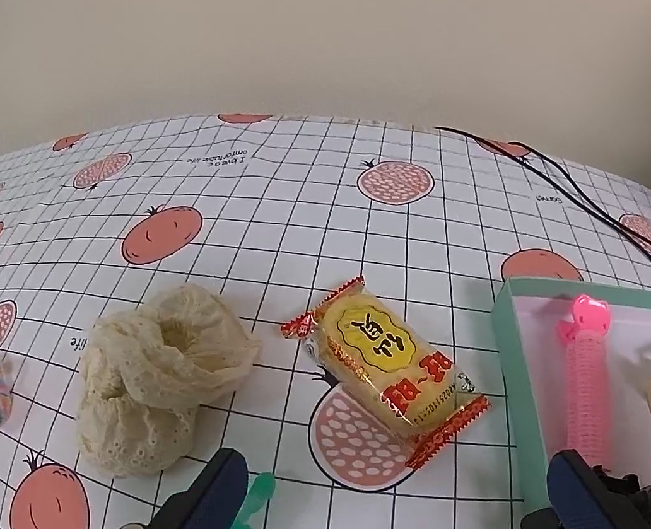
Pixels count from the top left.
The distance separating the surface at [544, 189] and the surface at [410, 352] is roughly 25.8 centimetres.
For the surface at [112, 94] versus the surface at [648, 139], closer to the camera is the surface at [648, 139].
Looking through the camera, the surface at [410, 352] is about 17.7 centimetres away.
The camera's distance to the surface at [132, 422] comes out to 15.4 centimetres.
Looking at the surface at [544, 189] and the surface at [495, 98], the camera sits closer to the surface at [544, 189].
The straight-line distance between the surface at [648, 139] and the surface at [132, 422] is 59.4 centimetres.
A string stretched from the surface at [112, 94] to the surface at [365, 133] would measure 39.7 centimetres.
